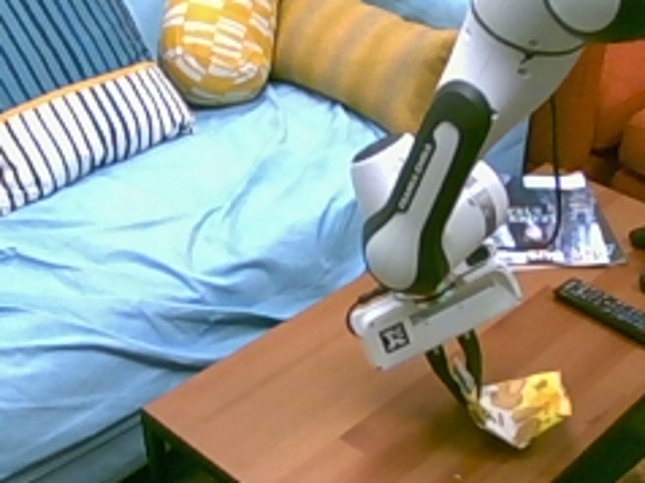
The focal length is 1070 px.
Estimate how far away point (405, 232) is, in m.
1.060
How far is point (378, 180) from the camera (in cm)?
116.7
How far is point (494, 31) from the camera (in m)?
0.941
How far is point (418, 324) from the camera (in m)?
1.261
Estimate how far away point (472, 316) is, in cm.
127.7
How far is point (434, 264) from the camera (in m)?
1.067
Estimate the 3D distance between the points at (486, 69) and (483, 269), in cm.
34.4
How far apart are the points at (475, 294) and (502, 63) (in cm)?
38.1
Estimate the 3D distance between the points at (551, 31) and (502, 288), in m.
0.422
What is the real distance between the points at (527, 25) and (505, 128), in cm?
10.1
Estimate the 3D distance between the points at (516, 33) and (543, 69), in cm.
4.3
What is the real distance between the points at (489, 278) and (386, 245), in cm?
23.3
